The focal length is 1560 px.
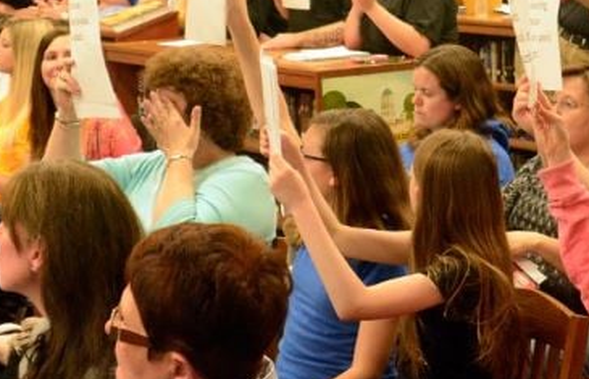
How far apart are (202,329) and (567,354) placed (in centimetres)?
86

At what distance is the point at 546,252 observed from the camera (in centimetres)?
332

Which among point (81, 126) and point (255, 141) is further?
point (255, 141)

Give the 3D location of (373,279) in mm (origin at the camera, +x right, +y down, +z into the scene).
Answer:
(159, 182, 3151)

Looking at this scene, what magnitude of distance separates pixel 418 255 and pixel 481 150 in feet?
0.74

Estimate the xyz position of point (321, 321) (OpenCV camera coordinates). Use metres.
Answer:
(0.06, 0.27, 3.19)

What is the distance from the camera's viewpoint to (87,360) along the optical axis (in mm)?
2467

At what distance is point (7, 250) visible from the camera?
2594mm

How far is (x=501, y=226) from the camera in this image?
9.47 feet

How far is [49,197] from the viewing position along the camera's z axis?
8.48ft

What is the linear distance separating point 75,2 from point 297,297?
4.15 ft

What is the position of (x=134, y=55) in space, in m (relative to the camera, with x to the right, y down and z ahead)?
(-0.68, -0.57, 6.67)

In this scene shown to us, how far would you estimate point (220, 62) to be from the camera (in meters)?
3.77

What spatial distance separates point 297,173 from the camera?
9.36 feet

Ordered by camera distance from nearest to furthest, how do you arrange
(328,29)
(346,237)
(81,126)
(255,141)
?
1. (346,237)
2. (81,126)
3. (255,141)
4. (328,29)

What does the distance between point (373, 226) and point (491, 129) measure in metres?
1.10

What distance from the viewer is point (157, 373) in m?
2.05

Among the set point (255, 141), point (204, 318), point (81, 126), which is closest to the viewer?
point (204, 318)

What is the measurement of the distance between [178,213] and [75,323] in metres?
0.96

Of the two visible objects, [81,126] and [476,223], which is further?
[81,126]

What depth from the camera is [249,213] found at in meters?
3.63

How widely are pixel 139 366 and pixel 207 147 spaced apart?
1.75m

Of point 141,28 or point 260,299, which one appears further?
point 141,28
